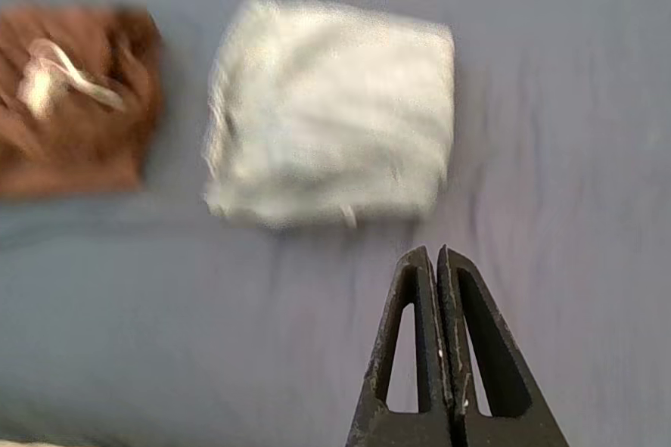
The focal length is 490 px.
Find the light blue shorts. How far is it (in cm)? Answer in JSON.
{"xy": [333, 112], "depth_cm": 51.2}
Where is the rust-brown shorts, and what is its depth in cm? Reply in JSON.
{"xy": [48, 104], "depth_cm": 51.0}
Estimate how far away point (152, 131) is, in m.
0.579
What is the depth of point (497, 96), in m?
0.573
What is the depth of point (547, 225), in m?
0.515
